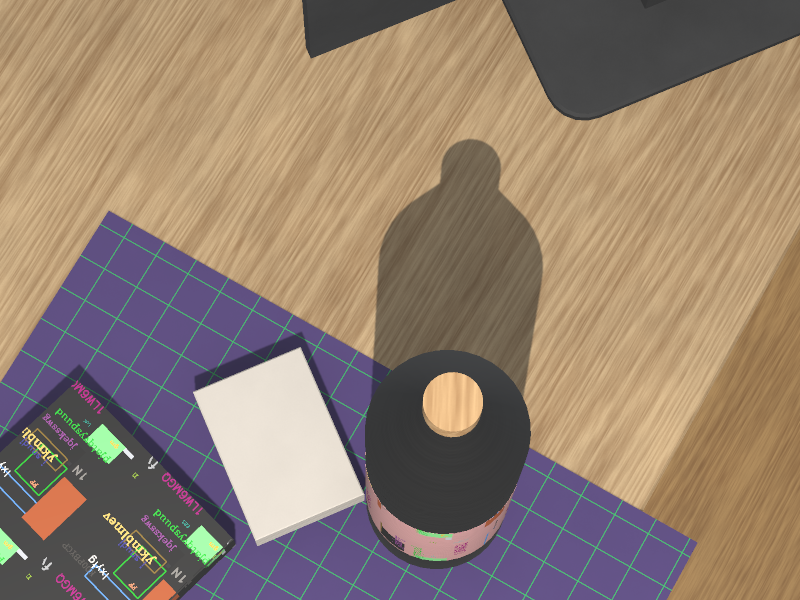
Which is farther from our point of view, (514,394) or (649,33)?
(649,33)

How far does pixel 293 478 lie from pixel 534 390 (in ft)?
0.54

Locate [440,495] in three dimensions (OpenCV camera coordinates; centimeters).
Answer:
(2.1, 10.2, 120.3)

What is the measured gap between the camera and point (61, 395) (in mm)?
1437

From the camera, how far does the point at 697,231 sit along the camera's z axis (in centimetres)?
149.6

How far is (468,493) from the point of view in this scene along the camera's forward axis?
1204 millimetres

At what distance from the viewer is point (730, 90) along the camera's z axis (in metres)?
1.52

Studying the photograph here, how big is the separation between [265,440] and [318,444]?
0.03 m

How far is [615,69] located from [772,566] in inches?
35.90

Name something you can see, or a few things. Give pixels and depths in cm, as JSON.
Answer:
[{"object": "bottle", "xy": [443, 456], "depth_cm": 117.9}]

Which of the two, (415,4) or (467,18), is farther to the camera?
(467,18)

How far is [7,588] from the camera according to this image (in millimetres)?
1408

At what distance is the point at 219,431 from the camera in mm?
1432

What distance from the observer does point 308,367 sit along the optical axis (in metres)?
1.44

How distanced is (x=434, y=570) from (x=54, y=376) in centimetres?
27.0

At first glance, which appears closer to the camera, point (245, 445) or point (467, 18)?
point (245, 445)

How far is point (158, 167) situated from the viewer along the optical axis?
59.11 inches

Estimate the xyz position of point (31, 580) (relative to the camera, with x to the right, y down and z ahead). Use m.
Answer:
(-0.224, 0.171, 1.409)
